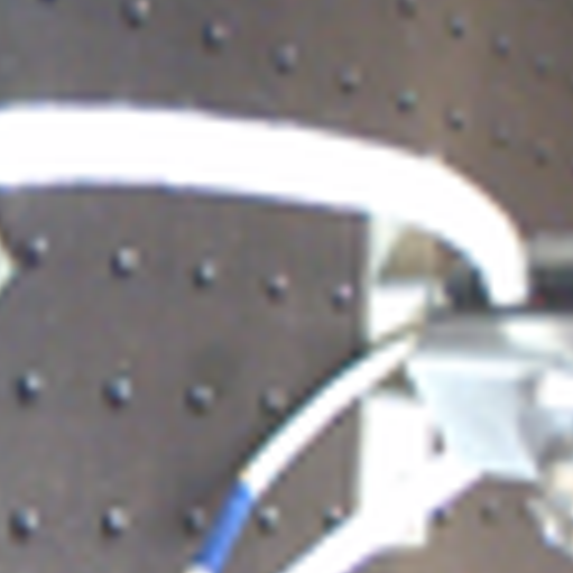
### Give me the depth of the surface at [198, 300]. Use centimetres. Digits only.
26

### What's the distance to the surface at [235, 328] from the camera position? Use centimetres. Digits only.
27

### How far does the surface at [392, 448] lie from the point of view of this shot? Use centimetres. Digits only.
31

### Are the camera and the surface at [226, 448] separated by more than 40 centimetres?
no

